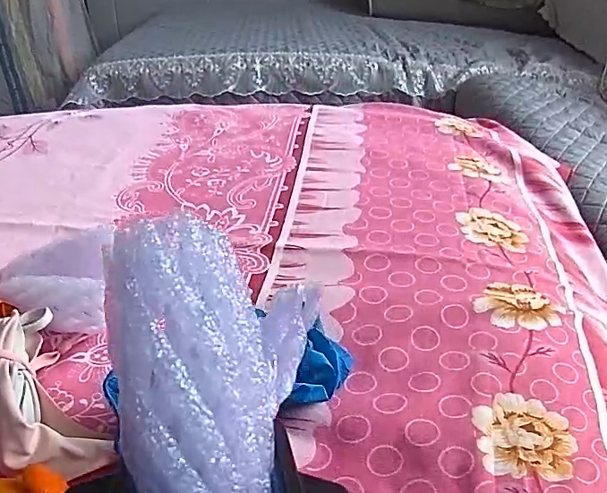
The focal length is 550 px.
Input: How distant is the point at (390, 85) from the point at (369, 34) in m?
Output: That's roughly 0.37m.
Input: depth check: the point at (369, 34) beyond the point at (513, 427)?
Output: Yes.
Input: What's the z-distance of the point at (390, 85) from the camera in m?
Output: 1.29m from the camera.
Input: Note to self: check how much farther the point at (450, 99) is from the camera than the point at (431, 261). Answer in m.
Output: It's 0.96m farther away.
Input: The point at (448, 89) is how far from the camera in m?
Output: The depth is 1.28m.
